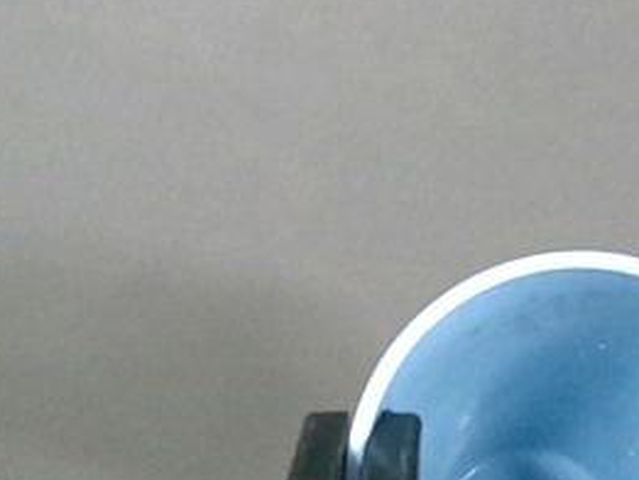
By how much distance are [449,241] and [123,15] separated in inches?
6.33

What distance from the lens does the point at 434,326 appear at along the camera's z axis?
165 millimetres

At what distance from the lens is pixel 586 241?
0.358 metres

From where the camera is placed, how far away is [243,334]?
38.6cm

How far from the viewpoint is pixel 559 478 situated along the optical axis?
0.771 ft

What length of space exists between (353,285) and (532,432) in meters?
0.154

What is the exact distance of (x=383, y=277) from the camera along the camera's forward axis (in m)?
0.374

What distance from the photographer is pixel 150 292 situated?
1.290 ft

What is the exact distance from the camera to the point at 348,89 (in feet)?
1.224

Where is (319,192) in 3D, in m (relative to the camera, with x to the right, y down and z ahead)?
(0.001, -0.019, 0.377)

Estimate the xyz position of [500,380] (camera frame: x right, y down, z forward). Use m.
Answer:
(0.040, 0.030, 0.207)

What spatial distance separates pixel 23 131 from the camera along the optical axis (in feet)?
1.316

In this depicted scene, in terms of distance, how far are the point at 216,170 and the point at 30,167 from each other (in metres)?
0.078

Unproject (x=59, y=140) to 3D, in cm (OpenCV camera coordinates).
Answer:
(-10.5, -4.1, 39.8)

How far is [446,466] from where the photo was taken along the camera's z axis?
23.7 centimetres
